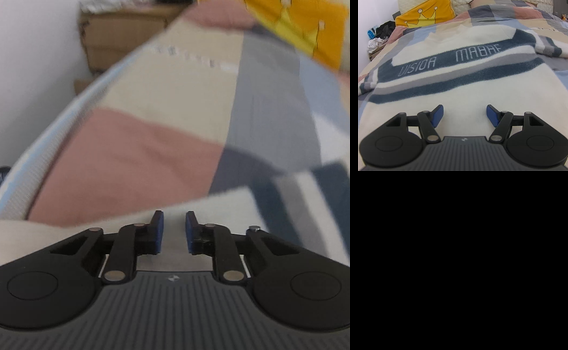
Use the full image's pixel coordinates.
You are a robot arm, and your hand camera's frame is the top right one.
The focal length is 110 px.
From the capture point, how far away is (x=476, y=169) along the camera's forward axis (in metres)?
0.036

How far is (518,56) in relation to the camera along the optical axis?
24.0 centimetres

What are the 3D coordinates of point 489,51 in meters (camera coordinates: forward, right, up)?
(0.296, 0.078, 0.099)

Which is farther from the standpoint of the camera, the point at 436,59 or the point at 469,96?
the point at 436,59

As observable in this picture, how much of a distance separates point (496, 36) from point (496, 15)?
0.420 meters

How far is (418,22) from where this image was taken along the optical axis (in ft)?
2.593

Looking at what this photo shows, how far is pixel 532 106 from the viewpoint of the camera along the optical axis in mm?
143

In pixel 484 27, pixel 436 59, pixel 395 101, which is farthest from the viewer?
pixel 484 27

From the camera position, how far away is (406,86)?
0.245 metres

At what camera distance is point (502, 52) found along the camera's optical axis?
0.861 ft

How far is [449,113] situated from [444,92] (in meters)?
0.051

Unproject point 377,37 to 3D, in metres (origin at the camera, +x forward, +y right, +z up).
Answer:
(0.881, -1.014, 0.551)

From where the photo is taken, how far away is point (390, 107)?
0.207m

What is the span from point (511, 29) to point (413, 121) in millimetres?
387

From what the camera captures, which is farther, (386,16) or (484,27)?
(386,16)

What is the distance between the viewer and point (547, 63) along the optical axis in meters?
0.231

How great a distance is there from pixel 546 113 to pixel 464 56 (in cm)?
24.3
